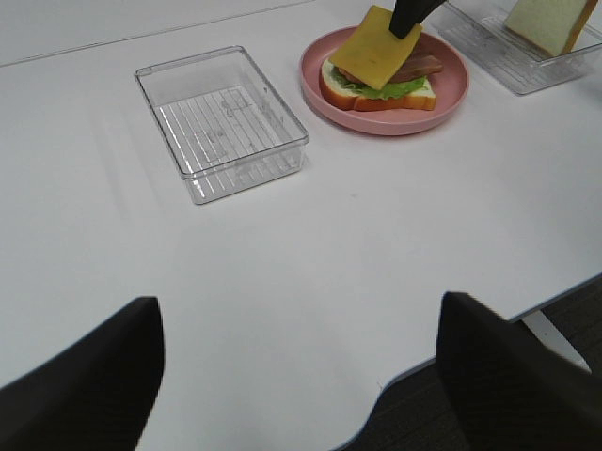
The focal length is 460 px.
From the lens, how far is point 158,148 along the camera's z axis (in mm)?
522

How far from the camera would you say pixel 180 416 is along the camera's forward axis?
338 mm

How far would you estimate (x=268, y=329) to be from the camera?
0.38m

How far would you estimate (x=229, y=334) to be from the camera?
379 mm

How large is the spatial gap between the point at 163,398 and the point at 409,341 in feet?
0.64

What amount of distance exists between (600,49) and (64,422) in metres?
0.70

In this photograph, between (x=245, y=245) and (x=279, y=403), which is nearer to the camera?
(x=279, y=403)

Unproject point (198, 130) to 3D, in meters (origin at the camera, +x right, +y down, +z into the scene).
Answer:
(-0.118, -0.088, 0.544)

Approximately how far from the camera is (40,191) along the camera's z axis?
477 millimetres

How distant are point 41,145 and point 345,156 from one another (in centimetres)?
33.8

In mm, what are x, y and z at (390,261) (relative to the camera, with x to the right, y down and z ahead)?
(85, 53, 429)

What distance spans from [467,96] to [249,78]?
0.907 ft

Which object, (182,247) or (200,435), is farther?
(182,247)

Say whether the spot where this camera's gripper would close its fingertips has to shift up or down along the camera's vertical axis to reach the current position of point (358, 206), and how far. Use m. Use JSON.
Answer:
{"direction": "up", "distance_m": 0.030}

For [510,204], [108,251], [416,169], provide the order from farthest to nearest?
1. [416,169]
2. [510,204]
3. [108,251]

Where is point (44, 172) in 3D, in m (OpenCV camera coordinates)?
(-0.269, -0.034, 0.494)

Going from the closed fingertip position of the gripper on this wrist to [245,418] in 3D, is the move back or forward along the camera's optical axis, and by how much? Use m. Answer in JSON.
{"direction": "forward", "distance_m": 0.217}

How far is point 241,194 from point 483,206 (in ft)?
0.81

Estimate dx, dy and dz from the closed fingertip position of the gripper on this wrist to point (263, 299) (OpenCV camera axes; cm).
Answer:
(-3.1, 5.0, 28.0)

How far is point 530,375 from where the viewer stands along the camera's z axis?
0.08 m

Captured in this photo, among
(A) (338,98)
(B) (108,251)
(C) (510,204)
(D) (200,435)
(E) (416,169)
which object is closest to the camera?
(D) (200,435)

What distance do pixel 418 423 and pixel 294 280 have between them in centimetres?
84.7

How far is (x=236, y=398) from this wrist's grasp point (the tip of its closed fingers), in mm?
257

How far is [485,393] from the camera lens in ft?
0.32

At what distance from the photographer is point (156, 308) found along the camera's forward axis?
115 mm

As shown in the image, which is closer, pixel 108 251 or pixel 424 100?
pixel 108 251

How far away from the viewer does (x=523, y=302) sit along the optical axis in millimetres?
404
